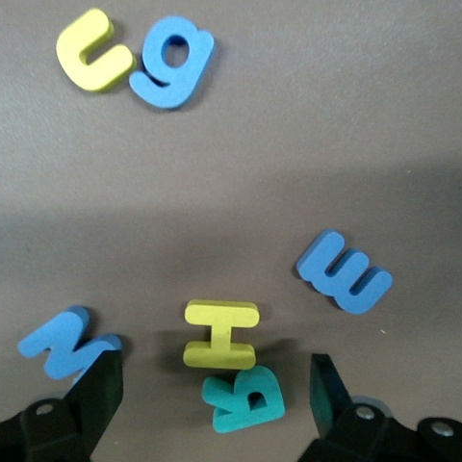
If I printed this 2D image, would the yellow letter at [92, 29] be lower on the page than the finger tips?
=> no
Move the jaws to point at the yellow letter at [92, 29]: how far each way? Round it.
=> left: 4 cm, up: 14 cm
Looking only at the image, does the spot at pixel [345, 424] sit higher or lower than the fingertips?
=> lower
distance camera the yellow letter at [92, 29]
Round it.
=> approximately 13 cm
